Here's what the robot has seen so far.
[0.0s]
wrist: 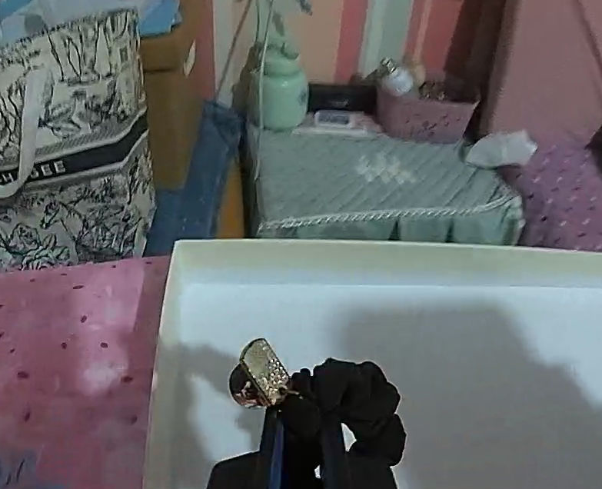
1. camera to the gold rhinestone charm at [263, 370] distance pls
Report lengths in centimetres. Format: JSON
{"result_cm": 12.1}
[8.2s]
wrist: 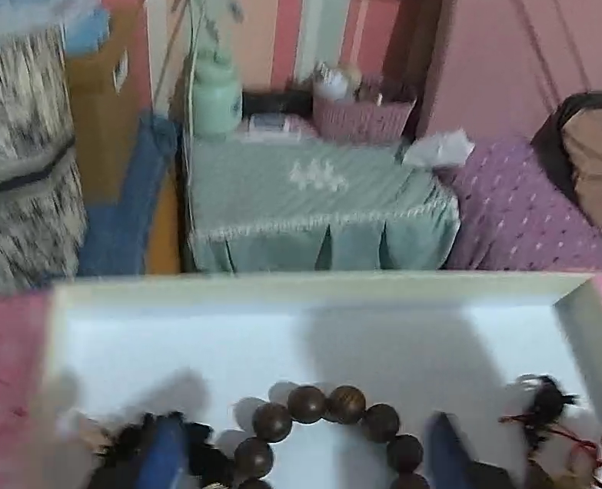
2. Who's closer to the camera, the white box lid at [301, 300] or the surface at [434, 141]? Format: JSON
{"result": "white box lid at [301, 300]"}
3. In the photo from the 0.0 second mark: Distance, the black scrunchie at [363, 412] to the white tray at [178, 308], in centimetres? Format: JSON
{"result_cm": 13.7}
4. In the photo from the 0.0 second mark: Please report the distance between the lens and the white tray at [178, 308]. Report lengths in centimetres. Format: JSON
{"result_cm": 22.6}
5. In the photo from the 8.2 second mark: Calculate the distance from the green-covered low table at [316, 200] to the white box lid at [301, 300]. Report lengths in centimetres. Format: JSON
{"result_cm": 55.9}
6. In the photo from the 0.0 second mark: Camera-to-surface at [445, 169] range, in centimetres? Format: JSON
{"result_cm": 85.6}
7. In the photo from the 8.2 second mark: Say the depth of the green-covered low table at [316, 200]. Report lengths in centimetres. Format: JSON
{"result_cm": 80.2}
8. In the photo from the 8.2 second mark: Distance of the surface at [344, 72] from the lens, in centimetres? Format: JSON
{"result_cm": 90.0}
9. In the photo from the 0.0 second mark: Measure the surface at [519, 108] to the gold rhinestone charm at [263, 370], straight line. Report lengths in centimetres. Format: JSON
{"result_cm": 88.6}
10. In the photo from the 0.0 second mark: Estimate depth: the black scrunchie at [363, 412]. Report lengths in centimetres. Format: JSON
{"result_cm": 11.3}
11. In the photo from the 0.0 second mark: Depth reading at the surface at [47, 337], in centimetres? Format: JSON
{"result_cm": 21.2}
